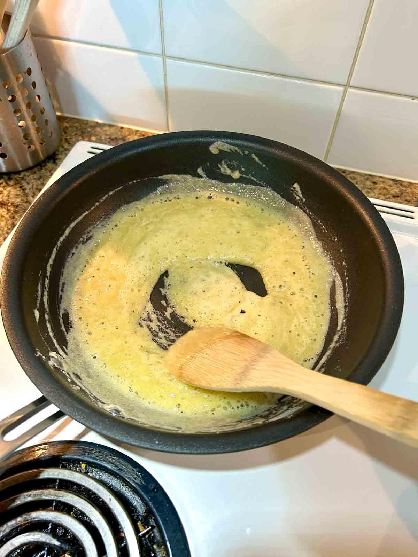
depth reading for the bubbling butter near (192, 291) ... 0.54 m
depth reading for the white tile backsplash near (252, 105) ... 0.55 m
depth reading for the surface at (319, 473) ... 0.44 m
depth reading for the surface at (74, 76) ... 0.58 m
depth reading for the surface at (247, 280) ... 0.54 m
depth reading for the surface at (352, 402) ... 0.39 m
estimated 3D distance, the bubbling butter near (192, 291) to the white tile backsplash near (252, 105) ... 0.16 m
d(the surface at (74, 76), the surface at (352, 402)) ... 0.37 m
